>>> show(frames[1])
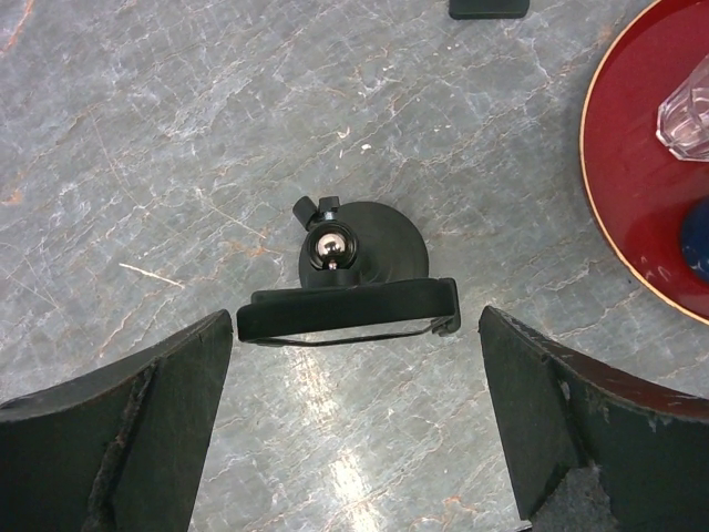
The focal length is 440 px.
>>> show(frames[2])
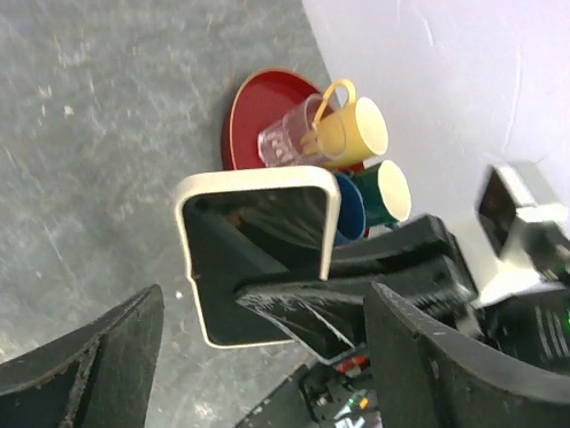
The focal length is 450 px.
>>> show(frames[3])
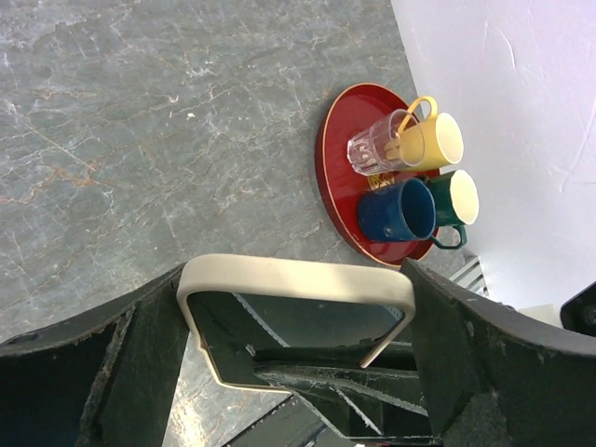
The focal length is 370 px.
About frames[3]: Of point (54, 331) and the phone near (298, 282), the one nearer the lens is point (54, 331).
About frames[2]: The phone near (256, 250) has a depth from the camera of 230 millimeters.
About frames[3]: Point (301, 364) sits 166 millimeters from the camera.
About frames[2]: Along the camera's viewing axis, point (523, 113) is 690 millimeters out.
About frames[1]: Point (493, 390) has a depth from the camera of 136 millimeters.
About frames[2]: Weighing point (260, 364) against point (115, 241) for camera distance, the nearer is point (115, 241).
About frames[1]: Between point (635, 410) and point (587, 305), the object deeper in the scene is point (587, 305).
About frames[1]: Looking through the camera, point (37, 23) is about 438 millimeters away.
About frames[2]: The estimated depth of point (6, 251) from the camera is 341 millimeters.
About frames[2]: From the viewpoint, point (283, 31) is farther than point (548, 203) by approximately 494 millimeters.
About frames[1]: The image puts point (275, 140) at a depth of 401 millimeters.
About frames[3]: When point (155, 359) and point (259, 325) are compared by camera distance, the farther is point (259, 325).
